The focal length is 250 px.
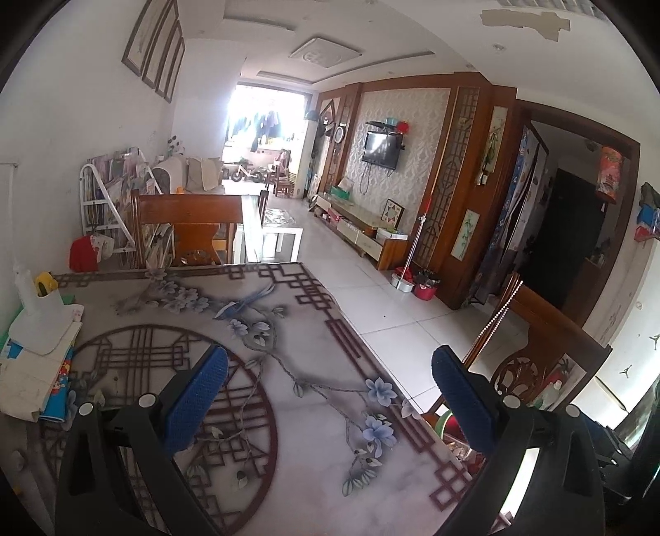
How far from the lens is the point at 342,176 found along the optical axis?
12.925 ft

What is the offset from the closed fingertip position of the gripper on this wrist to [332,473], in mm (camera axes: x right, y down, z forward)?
(3, 235, 143)

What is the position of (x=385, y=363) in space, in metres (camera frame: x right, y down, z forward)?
(0.350, 0.546, 1.531)

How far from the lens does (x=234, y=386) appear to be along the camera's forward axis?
0.369 m

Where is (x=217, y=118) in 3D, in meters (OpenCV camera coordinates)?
(-1.579, -2.243, 2.786)

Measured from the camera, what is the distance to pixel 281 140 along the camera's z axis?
4.864 meters

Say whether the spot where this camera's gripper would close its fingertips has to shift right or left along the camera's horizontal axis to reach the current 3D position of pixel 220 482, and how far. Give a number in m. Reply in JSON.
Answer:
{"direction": "left", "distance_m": 0.140}

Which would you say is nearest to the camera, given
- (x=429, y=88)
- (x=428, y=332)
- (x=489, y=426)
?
(x=489, y=426)

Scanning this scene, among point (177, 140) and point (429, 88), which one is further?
point (177, 140)

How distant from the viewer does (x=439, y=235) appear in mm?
2341

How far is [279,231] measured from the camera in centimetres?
200.3

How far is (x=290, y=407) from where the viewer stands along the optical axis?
36.3 cm

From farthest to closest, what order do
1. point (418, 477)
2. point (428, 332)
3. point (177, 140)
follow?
point (177, 140)
point (428, 332)
point (418, 477)

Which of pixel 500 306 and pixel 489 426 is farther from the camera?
pixel 500 306

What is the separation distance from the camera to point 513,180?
5.760 ft

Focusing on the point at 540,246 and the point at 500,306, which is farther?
the point at 540,246

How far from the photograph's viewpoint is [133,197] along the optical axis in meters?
0.515

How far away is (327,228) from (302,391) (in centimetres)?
337.6

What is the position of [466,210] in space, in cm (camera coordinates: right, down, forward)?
(129.1, -63.8, 209.3)

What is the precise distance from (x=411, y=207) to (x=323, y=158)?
2.392 metres

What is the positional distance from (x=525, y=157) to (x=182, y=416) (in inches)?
111.85

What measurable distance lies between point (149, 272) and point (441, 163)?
2.581 m

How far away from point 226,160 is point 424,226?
14.376 ft

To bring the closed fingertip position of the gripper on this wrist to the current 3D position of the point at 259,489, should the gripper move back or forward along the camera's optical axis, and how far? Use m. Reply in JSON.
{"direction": "forward", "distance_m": 0.100}

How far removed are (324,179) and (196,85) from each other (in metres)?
2.762

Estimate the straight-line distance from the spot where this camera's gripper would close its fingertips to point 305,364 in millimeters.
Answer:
348

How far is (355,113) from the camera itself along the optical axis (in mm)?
3435
